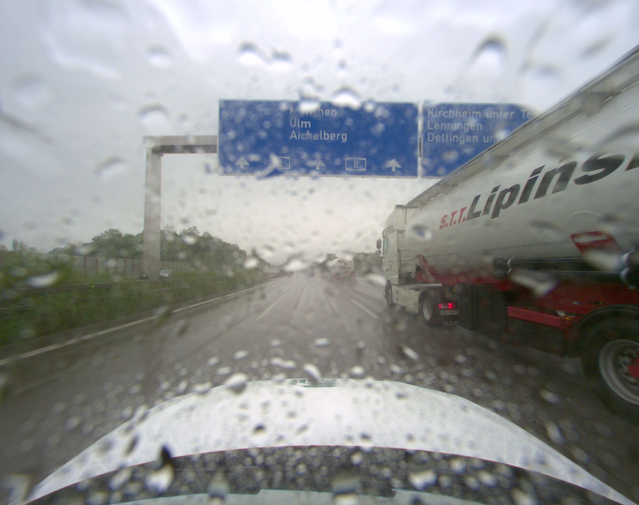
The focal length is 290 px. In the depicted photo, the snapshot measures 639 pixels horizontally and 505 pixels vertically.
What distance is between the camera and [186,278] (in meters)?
15.8

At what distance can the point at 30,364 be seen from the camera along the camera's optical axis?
247 inches

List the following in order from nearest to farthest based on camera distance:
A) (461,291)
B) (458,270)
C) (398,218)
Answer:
1. (461,291)
2. (458,270)
3. (398,218)

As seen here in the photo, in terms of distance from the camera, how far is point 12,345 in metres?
5.68

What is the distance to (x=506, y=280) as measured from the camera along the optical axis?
218 inches

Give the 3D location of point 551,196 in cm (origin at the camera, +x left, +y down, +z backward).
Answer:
(-287, -68, -380)

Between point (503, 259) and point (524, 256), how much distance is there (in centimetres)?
53

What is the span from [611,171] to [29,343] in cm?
1009

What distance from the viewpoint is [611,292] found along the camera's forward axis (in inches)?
139

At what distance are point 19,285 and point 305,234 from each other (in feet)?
35.0

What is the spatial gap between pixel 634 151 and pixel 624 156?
0.33 ft

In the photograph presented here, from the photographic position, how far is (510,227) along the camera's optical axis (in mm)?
4616

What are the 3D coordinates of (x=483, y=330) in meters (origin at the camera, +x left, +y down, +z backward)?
(-2.87, 1.38, -5.22)

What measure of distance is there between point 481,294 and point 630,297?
9.98ft

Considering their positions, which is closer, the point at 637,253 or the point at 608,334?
the point at 637,253

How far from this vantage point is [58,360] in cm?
687

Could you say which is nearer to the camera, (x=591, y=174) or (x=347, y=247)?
(x=591, y=174)

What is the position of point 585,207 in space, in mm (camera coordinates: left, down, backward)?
(-2950, -485, -3410)

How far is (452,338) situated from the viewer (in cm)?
635

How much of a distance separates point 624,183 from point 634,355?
5.36 ft

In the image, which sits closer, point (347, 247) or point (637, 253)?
point (637, 253)

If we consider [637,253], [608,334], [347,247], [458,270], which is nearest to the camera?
[637,253]

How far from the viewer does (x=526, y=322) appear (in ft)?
14.2
